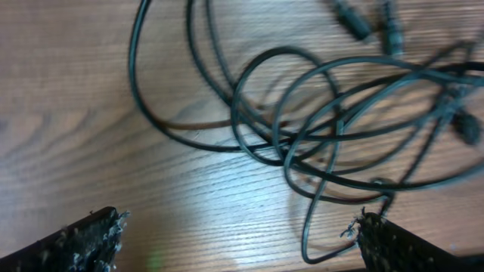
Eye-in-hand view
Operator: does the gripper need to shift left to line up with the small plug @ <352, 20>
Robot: Nope
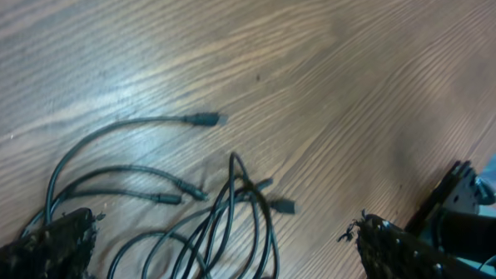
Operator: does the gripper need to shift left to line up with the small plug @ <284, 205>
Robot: Nope
